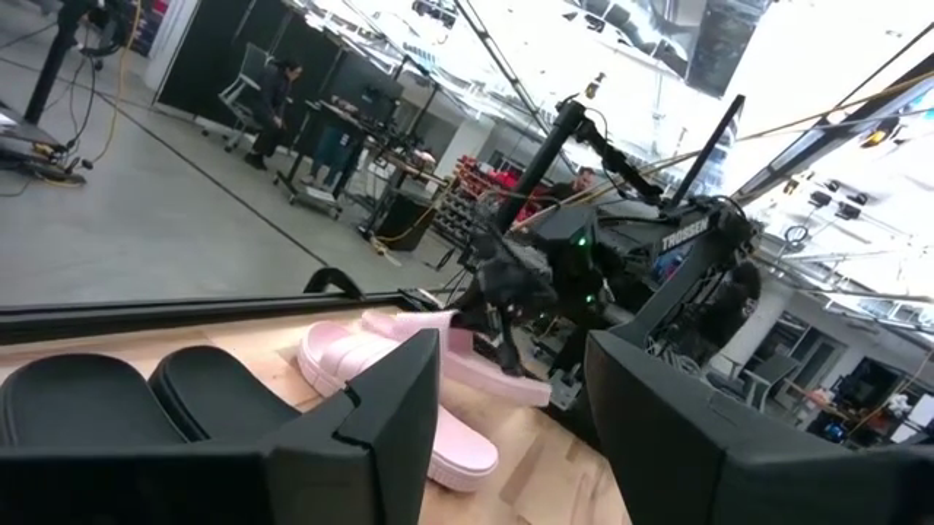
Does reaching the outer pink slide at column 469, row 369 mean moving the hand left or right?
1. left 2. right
1.
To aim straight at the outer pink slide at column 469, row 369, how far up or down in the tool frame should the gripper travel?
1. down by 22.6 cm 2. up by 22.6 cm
1.
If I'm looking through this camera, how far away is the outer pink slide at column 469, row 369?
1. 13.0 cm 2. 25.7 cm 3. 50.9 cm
3.
